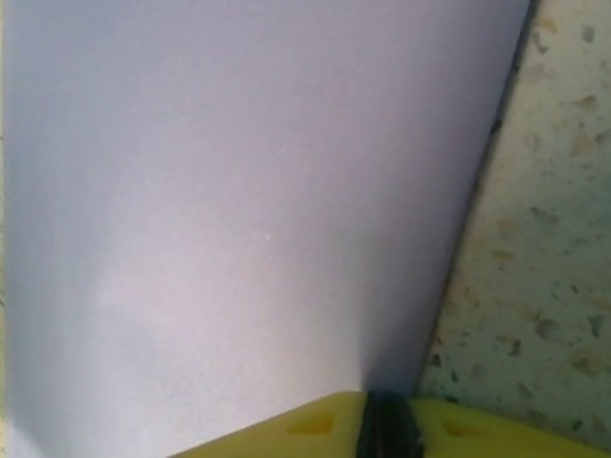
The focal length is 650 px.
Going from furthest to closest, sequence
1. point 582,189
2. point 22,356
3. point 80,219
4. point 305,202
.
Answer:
point 22,356
point 80,219
point 305,202
point 582,189

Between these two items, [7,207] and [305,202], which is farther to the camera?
[7,207]

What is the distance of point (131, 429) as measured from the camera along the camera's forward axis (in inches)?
5.45

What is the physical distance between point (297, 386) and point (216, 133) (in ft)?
0.137

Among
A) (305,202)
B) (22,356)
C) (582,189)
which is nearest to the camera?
(582,189)

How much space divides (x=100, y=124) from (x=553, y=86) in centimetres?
8.0

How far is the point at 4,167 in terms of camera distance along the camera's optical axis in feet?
0.462

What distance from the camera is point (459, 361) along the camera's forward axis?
8.5 centimetres

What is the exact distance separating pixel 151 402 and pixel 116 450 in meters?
0.021

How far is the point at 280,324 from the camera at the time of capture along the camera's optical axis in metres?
0.103

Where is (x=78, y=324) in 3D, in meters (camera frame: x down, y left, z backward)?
(0.019, 0.046, -0.140)

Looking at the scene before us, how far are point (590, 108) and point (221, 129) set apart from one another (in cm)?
5.5

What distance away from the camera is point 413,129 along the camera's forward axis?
7.9cm

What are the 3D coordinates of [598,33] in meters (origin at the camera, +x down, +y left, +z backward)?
(-0.020, -0.030, -0.063)

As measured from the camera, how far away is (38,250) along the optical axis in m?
0.141

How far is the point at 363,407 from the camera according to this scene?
84 mm

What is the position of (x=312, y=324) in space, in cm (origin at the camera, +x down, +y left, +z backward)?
(1.4, -0.1, -9.9)

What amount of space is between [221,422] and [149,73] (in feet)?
0.203

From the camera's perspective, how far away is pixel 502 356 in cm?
8.1

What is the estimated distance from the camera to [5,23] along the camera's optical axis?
0.126m

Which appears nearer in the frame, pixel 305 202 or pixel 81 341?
pixel 305 202

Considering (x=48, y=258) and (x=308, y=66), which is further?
(x=48, y=258)

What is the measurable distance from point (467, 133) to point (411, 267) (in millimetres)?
20
